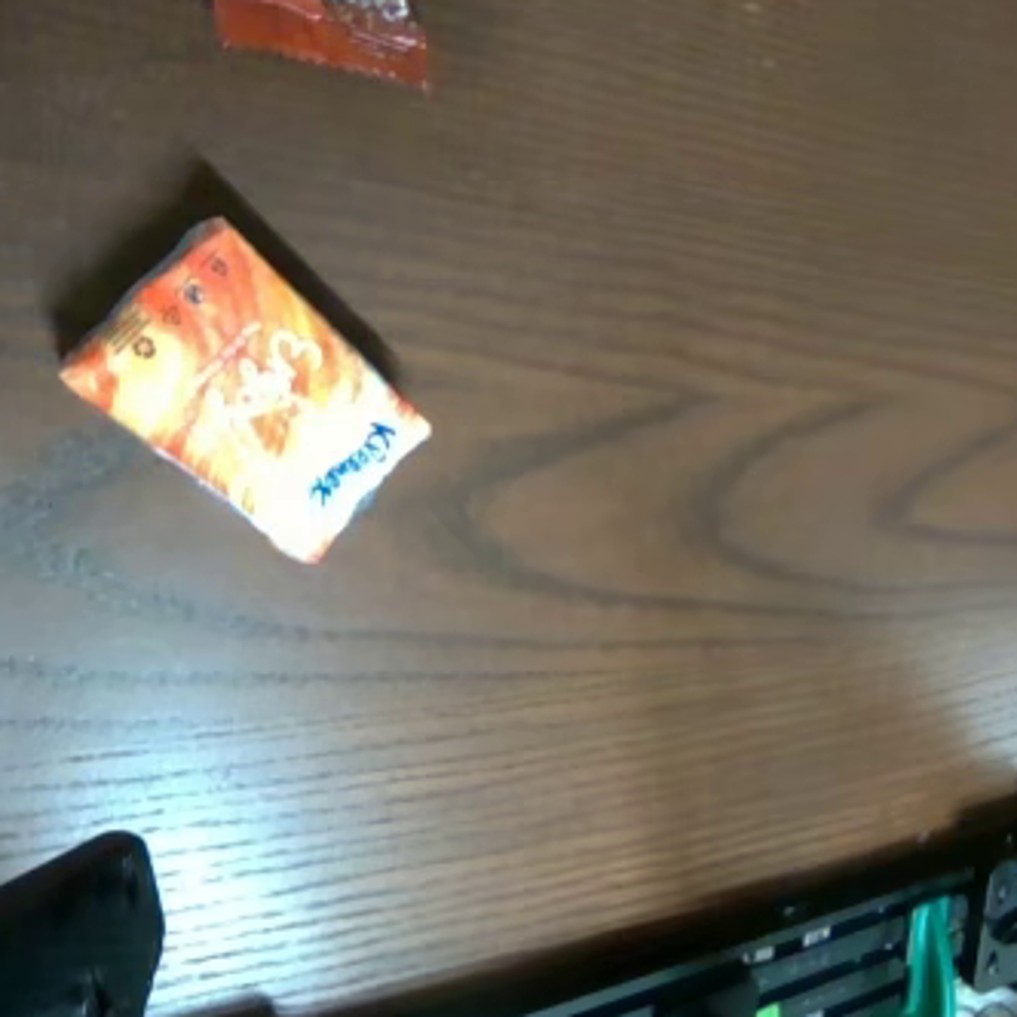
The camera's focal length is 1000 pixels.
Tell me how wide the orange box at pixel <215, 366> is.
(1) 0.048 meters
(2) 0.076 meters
1

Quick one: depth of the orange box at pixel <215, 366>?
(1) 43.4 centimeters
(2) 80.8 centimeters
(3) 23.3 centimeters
3

